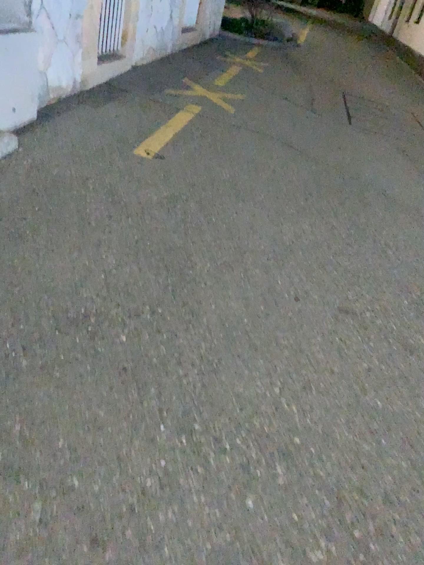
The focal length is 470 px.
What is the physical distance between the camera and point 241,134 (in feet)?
14.4

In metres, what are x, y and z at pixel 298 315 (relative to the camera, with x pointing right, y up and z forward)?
(0.42, -0.19, 2.25)

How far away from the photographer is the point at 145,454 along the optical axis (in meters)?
1.46

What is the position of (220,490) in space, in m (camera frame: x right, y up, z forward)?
(0.03, -0.64, 1.42)

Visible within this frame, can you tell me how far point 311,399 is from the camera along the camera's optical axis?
1.82 metres

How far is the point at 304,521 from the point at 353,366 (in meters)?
0.81

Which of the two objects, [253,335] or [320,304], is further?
[320,304]

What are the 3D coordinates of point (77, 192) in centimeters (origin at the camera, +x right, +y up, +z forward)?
(-78, 49, 275)

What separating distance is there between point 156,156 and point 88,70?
160cm

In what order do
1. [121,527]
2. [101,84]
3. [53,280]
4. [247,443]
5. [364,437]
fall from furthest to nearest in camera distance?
[101,84] → [53,280] → [364,437] → [247,443] → [121,527]

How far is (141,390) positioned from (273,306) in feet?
2.78

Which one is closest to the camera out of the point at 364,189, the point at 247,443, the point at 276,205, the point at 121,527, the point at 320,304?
the point at 121,527

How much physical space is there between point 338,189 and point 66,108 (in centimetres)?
234

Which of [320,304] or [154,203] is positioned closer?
[320,304]

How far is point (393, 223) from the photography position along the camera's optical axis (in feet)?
11.5

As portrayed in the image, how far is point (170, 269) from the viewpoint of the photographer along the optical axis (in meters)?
2.32

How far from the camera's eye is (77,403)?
1.55 m

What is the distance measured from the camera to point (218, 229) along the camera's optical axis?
278 cm

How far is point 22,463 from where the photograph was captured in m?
1.34

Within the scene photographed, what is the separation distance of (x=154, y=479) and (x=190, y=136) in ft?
10.4

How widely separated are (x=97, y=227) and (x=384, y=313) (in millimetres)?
1569

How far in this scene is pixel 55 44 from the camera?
365cm

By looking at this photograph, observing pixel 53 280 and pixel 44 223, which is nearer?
pixel 53 280
